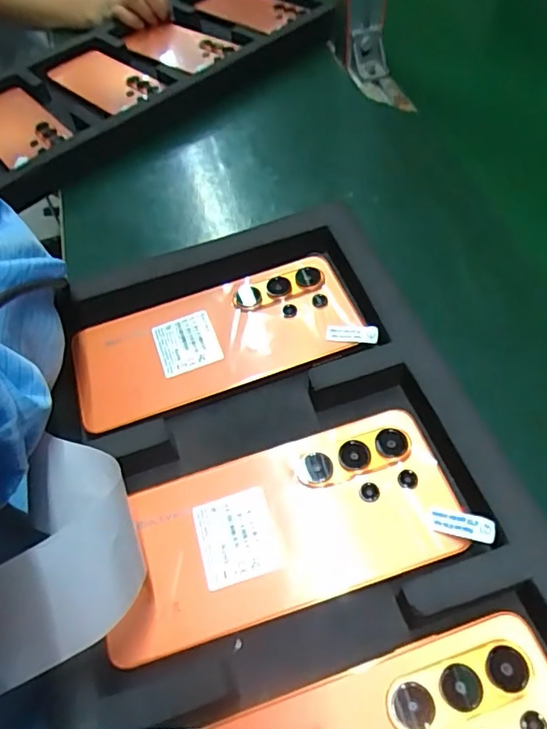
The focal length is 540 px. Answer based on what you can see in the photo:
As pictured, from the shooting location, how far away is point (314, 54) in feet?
2.108

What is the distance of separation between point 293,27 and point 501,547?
0.654 metres

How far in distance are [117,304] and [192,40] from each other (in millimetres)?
487

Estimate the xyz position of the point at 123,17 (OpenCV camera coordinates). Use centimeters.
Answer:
(-18.8, -43.2, 66.9)

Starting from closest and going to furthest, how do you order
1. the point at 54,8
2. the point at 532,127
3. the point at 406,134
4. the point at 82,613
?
1. the point at 82,613
2. the point at 406,134
3. the point at 54,8
4. the point at 532,127

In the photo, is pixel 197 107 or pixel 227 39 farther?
pixel 227 39

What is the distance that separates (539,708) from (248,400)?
0.190m

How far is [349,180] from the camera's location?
0.510 meters

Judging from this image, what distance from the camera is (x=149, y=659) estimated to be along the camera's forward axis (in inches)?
9.02

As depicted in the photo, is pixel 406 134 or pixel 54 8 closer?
pixel 406 134

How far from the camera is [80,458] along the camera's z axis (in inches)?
9.72

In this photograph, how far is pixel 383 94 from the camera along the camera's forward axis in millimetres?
625

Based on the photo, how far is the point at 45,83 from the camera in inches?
24.63

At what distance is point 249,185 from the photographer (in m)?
0.532

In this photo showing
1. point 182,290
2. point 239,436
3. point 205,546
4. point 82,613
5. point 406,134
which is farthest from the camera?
point 406,134

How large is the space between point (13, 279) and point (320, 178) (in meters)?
0.353

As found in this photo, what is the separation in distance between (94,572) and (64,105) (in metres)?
0.562

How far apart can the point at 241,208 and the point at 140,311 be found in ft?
0.725

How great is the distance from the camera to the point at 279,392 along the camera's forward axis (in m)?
0.307

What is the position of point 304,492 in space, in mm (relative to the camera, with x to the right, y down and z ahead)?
(15, 63, 264)

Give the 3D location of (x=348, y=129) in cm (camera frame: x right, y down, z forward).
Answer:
(7.7, -24.0, 54.8)

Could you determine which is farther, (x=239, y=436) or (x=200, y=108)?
(x=200, y=108)

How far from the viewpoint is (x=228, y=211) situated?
1.709ft
